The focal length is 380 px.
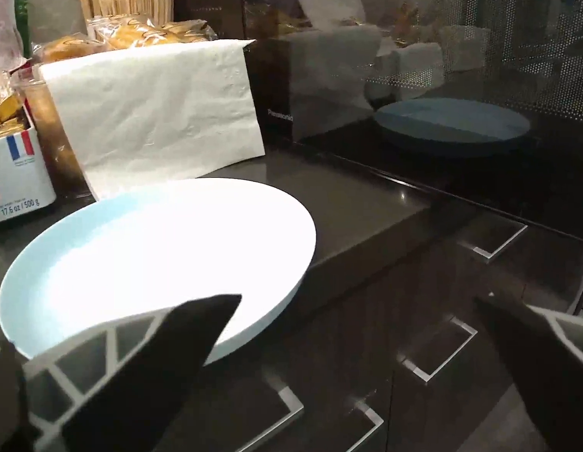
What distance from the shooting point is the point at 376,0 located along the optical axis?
25.3 centimetres

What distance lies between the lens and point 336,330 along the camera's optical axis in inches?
11.44

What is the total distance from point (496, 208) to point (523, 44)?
0.110 meters

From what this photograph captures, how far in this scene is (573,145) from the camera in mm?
191

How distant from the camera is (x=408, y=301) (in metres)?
0.347

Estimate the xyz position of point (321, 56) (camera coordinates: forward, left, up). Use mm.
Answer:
(317, -23, 149)

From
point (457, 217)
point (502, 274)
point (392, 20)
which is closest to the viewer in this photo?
point (392, 20)

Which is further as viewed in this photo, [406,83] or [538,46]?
[406,83]

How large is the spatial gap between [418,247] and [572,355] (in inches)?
10.28

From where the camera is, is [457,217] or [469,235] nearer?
[457,217]

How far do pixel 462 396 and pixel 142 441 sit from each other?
67.9 centimetres

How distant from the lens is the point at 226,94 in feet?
1.144

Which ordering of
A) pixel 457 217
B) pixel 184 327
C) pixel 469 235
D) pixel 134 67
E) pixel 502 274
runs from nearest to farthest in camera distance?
pixel 184 327 < pixel 134 67 < pixel 457 217 < pixel 469 235 < pixel 502 274

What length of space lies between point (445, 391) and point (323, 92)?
471 millimetres

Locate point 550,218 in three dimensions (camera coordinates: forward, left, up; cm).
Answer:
(21.5, -16.7, 0.3)

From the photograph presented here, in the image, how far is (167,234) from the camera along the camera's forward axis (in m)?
0.289

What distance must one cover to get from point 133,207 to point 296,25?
20.9cm

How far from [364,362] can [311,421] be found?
0.226 feet

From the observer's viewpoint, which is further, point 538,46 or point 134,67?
point 134,67

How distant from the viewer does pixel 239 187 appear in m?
0.298

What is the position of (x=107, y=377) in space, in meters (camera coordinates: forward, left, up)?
(0.071, 0.035, -0.028)

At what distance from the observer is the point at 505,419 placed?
918 mm

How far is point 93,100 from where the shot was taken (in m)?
0.285
